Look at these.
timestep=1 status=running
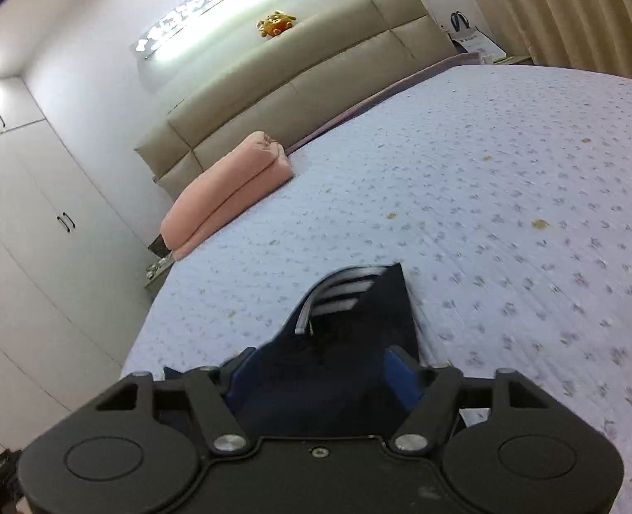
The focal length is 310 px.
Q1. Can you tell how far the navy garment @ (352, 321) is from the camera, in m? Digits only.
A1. 0.33

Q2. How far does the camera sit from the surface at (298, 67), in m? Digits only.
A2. 1.46

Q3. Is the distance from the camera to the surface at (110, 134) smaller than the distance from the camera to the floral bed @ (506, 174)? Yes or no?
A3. No.

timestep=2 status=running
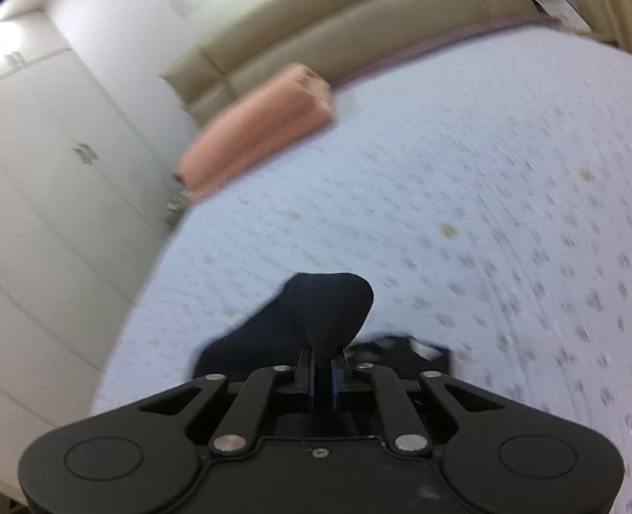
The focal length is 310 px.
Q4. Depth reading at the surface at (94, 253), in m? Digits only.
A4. 1.30

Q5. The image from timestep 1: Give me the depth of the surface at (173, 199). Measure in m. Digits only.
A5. 1.77

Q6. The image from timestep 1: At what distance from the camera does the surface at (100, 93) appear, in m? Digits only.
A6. 1.52

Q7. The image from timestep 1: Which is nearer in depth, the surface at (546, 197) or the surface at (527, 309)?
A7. surface at (527, 309)

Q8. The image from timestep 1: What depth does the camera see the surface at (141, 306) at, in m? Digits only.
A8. 1.74

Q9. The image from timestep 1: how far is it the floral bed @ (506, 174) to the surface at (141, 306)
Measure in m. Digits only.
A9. 1.99

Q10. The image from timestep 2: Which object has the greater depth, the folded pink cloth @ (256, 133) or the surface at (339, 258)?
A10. folded pink cloth @ (256, 133)

